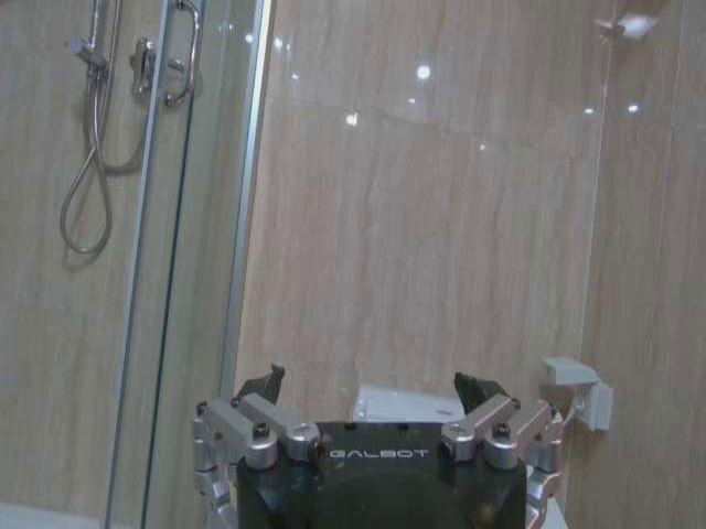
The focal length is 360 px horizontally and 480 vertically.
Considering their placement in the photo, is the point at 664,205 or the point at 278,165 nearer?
the point at 664,205

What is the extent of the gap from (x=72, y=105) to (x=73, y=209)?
0.228 m

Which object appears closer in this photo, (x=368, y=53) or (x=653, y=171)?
(x=653, y=171)

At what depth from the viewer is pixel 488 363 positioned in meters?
1.049

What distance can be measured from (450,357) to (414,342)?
11.2 centimetres

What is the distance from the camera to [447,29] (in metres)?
1.105

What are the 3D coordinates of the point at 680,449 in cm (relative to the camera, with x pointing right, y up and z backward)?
(66.9, -27.5, -73.2)

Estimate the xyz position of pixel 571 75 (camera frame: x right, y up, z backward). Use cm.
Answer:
(66.9, 45.4, -109.7)

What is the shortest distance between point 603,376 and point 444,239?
512 mm

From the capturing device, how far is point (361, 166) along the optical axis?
1.079m

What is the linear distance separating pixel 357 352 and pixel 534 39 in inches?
35.66

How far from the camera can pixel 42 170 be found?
1.010 meters

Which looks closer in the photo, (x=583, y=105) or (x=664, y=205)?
(x=664, y=205)

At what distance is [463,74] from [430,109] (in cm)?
13.4

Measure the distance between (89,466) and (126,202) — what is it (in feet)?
1.792

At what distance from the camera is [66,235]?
99.6 cm

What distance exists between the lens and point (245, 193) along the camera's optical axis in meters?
1.028

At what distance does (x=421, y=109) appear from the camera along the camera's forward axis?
1.092 m

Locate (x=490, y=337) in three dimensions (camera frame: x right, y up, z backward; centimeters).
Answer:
(39.6, -14.7, -105.2)

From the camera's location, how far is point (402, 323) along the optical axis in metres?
1.050

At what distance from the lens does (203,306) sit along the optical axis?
0.936 meters
